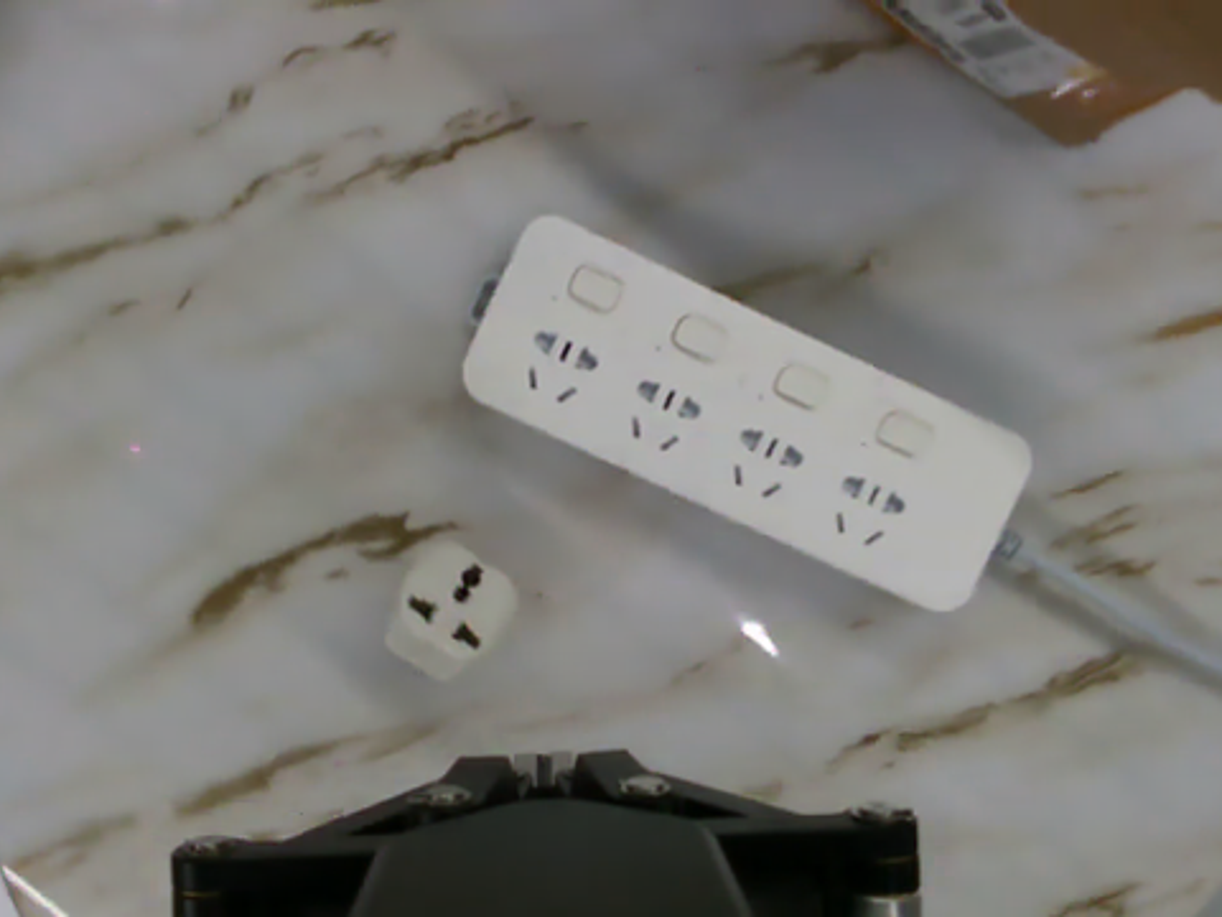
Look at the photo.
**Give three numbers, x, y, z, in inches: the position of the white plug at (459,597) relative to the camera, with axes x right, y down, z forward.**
-1.5, 1.8, 17.1

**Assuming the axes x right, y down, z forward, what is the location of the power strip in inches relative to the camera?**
1.0, -1.7, 16.8

